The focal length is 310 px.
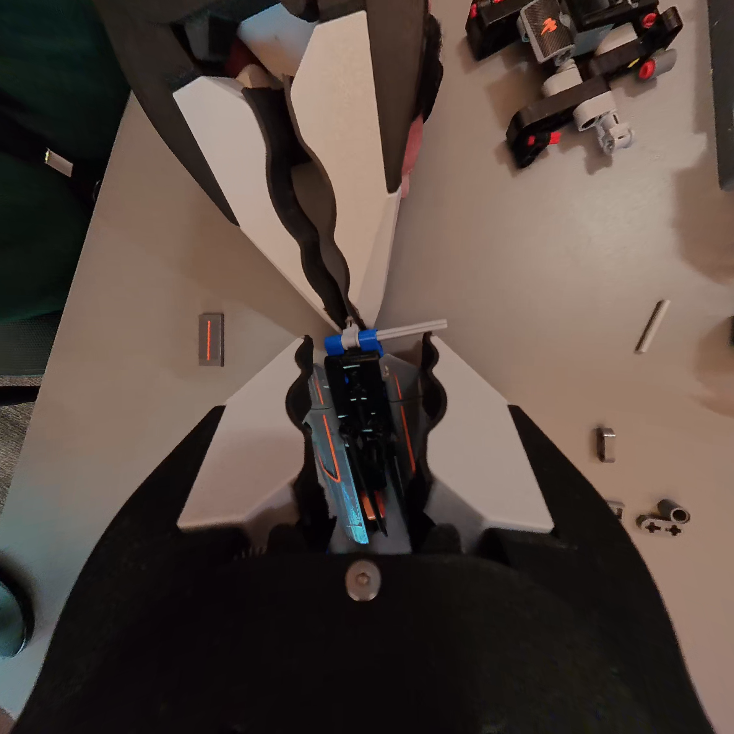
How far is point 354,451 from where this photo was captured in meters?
0.142

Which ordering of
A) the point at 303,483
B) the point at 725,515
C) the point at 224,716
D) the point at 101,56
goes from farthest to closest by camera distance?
the point at 101,56
the point at 725,515
the point at 303,483
the point at 224,716

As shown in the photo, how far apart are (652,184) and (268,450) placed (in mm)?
190

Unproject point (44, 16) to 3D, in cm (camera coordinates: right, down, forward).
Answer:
(-17.2, -18.6, 16.4)

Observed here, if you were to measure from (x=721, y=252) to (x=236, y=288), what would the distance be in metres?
0.235

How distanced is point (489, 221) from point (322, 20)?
0.104 metres

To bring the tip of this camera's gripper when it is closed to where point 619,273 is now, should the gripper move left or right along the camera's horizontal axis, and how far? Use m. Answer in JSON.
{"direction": "right", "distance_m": 0.113}

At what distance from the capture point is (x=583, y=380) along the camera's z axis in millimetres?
143

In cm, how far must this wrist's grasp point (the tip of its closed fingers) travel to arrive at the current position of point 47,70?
23.4

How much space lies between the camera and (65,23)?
0.562 ft

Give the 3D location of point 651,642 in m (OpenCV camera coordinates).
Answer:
(0.043, 0.041, 0.046)

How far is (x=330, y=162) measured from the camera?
97 millimetres

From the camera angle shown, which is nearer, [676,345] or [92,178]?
[676,345]

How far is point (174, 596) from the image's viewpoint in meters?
0.050

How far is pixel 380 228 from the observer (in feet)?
0.353

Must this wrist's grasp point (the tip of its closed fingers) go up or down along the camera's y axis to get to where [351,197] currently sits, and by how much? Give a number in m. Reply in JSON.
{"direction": "up", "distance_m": 0.042}

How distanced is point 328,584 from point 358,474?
9.8 centimetres

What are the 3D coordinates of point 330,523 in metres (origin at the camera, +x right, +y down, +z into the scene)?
(-0.021, 0.088, 0.173)

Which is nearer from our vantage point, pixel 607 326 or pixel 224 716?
pixel 224 716

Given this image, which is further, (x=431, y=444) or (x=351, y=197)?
(x=351, y=197)

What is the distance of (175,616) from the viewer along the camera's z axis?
45mm

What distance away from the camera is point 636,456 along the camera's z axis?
13.8 cm

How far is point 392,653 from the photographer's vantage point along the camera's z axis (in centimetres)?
4.2

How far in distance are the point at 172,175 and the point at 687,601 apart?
35.1cm

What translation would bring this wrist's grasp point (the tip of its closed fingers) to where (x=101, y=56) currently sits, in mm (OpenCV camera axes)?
(-162, -174, 35)

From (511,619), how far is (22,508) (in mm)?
347

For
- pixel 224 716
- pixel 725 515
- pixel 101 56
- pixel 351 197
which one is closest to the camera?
pixel 224 716
